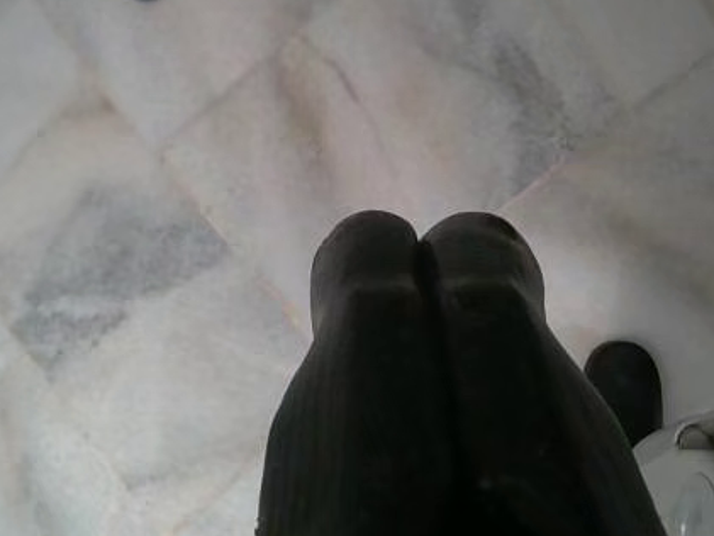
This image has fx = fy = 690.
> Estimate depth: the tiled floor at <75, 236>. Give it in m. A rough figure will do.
Depth: 0.68m.
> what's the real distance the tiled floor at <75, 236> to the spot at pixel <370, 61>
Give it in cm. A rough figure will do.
Around 33cm, point to point.
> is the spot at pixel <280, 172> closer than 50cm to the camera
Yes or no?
No.
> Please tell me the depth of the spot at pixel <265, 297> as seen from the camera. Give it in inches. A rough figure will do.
The depth is 25in.
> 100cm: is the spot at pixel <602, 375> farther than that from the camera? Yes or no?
No.
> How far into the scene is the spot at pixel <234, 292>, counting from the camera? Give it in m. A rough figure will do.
It's about 0.65m away.
